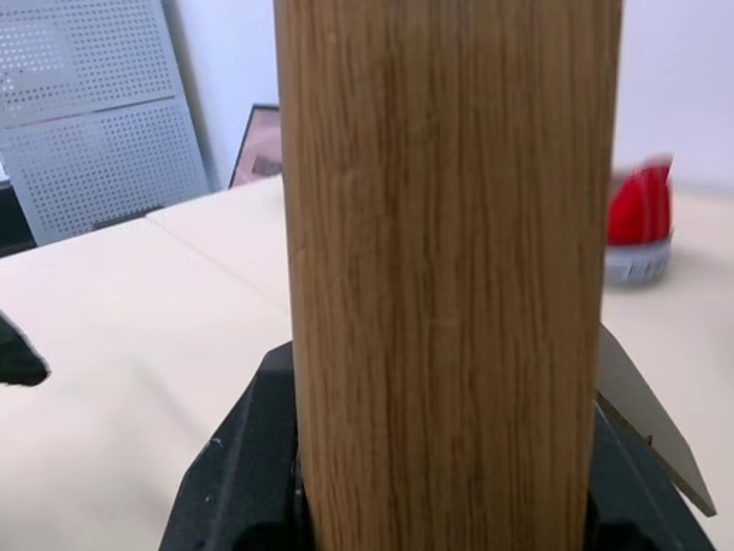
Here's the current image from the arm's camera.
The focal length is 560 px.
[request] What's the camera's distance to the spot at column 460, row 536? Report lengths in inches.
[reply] about 2.2 inches
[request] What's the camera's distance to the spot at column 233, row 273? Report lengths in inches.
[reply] about 20.6 inches
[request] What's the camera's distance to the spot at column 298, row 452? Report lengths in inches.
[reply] about 2.4 inches
